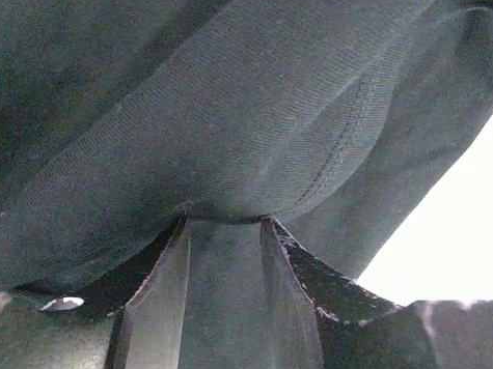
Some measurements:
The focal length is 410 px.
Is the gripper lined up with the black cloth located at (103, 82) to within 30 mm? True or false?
false
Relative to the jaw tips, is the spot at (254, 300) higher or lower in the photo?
The spot at (254, 300) is lower in the photo.
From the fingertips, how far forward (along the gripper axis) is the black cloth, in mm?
Still 12 mm.
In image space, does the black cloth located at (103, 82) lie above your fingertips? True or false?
True.
